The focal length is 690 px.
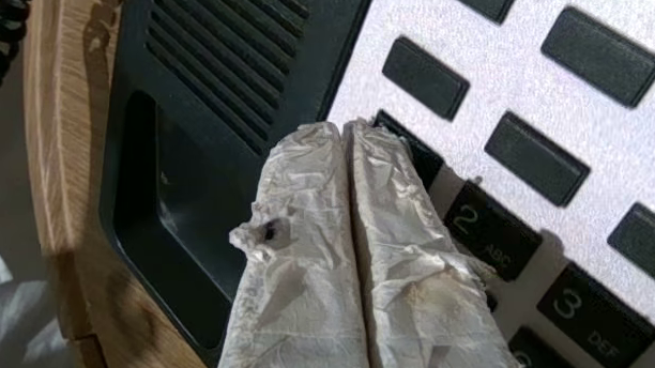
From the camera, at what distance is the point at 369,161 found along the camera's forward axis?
113mm

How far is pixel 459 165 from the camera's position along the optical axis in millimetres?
114

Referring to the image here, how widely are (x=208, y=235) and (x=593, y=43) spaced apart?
0.113 metres

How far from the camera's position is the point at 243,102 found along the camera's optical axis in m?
0.145

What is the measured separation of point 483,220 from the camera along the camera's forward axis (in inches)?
4.50

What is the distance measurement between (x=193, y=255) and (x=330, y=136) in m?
0.083

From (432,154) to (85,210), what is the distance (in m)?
0.181

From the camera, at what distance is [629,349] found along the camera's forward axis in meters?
0.105

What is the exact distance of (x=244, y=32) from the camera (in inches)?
5.49

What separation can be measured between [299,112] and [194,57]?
3.4cm

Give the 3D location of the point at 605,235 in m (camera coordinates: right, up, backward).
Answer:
(0.040, -0.008, -0.103)

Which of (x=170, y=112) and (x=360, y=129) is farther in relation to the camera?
(x=170, y=112)

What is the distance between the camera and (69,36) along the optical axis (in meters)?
0.252

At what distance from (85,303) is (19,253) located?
344 mm

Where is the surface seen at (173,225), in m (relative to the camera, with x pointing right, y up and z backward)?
(-0.043, -0.011, -0.190)

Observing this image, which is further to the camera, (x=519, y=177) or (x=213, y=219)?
(x=213, y=219)

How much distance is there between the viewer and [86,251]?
0.263m

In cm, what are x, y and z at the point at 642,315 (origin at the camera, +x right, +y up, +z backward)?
(4.5, -1.9, -10.2)

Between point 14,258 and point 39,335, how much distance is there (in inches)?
5.48

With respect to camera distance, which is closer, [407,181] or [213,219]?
[407,181]

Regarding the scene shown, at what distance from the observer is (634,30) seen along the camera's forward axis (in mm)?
93
